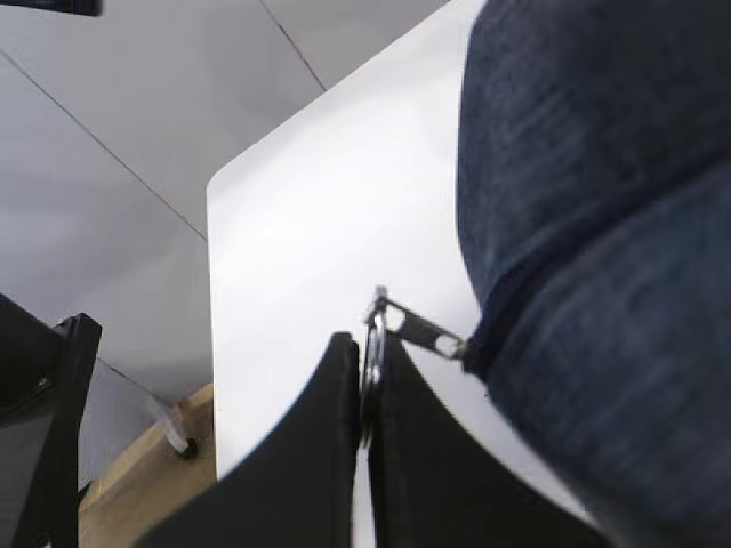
Q: what depth is the spot at (43, 208) at
Measure in centimetres. Digits only.
A: 116.7
Q: Is the spot at (150, 336) or is the spot at (297, 94) the farther one from the camera?
A: spot at (150, 336)
Q: Compare the depth of the spot at (376, 212) and the spot at (130, 369). Which is farther?
A: spot at (130, 369)
